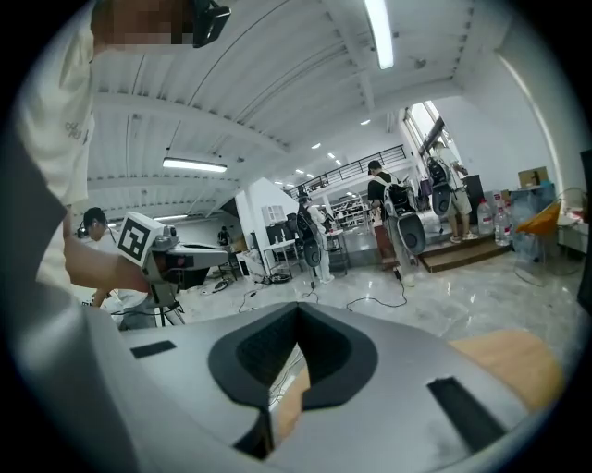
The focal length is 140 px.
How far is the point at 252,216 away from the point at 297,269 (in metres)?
1.97

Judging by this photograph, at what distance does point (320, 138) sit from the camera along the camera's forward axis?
254.8 cm

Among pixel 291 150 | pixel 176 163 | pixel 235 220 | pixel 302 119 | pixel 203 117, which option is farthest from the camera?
pixel 235 220

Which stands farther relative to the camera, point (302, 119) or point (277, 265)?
point (277, 265)

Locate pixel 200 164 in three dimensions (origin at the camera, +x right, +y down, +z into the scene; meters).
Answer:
(-1.717, -1.163, 2.097)

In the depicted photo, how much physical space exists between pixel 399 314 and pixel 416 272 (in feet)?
3.01

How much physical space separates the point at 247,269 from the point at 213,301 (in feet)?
4.17

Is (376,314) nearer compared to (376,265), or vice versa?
(376,314)

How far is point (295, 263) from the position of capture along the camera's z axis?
3310 mm

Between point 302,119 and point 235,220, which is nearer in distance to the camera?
point 302,119

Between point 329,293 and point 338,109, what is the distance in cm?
321.5

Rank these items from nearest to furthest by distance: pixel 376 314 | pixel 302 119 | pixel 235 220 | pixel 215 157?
pixel 376 314, pixel 302 119, pixel 215 157, pixel 235 220

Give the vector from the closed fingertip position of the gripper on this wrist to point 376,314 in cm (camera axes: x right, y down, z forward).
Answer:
(84.4, 82.6, 107.7)

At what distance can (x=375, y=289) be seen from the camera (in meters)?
1.64

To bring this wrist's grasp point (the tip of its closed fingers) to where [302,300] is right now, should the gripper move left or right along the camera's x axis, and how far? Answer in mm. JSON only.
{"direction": "right", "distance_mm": 105}

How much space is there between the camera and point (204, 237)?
15.300 ft

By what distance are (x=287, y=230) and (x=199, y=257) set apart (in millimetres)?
3588

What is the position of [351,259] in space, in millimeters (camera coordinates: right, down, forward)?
(1149, 609, 2692)

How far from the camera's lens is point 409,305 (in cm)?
109.9

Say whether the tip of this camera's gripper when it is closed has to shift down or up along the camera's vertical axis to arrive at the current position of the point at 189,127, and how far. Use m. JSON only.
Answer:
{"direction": "up", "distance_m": 1.594}

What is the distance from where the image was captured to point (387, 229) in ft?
5.39

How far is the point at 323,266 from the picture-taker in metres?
2.34

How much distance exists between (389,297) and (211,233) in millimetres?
5532

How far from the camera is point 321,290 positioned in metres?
2.13

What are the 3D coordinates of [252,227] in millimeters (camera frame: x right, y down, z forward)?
(-1437, -53, 4487)

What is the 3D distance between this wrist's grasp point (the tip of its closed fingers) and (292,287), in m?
2.66

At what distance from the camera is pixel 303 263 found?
3.44 m
